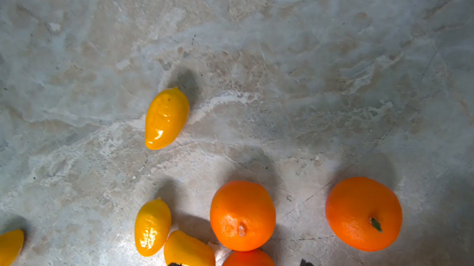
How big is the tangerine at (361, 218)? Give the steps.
True size: about 4.0 cm
Endpoints: (349, 244), (378, 182)
Size in the image = sqrt((378 - 349)^2 + (244 - 182)^2) = 68 px
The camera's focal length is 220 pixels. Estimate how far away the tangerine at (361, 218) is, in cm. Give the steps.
Distance from the camera = focal length * true size / size in the image = 220 * 4.0 / 68 = 12.9 cm
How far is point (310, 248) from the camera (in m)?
0.160
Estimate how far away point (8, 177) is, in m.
0.165
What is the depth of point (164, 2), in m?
0.146
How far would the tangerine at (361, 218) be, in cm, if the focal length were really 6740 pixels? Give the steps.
Distance from the camera = focal length * true size / size in the image = 6740 * 4.0 / 68 = 396.5 cm
